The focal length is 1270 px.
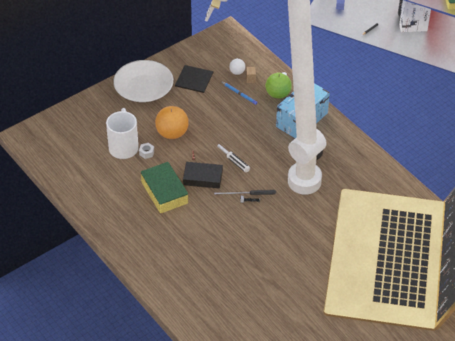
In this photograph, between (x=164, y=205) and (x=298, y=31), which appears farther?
(x=164, y=205)

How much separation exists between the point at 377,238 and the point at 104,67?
1.01m

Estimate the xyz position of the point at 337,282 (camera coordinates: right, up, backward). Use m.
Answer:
(0.238, -0.242, -2.748)

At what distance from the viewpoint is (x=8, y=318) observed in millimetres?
3648

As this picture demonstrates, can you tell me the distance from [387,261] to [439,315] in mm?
186

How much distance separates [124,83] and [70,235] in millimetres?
821

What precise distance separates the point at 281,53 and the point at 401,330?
1877mm

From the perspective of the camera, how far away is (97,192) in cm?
292.9

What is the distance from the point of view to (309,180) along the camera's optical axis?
2913mm

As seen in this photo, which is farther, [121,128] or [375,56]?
[375,56]

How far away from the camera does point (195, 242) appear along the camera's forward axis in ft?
9.30

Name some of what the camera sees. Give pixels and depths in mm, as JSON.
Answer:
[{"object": "mug", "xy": [122, 134], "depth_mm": 2938}, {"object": "pen", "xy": [239, 93], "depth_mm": 3139}]

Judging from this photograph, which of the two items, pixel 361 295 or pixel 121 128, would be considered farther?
pixel 121 128

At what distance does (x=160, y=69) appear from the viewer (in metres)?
3.18

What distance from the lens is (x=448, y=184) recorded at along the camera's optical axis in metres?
4.00

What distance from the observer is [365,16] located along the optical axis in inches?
177.75

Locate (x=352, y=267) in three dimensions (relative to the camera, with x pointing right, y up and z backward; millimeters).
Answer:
(273, -212, -2775)

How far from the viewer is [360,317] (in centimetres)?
268.8
